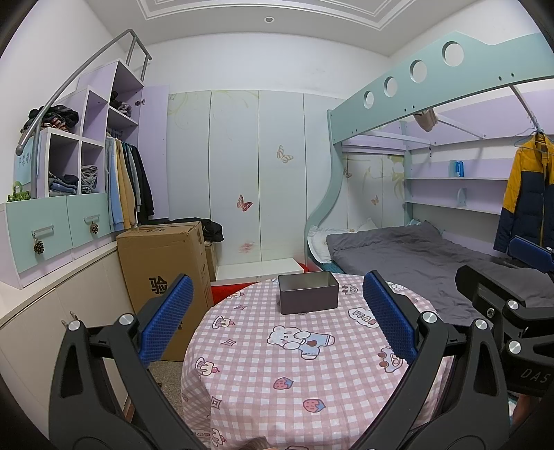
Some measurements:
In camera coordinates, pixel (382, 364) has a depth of 0.27 m.
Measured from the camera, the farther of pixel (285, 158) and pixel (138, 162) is pixel (285, 158).
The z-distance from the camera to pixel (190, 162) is 1.56 m.
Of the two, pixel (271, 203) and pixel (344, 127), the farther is pixel (271, 203).
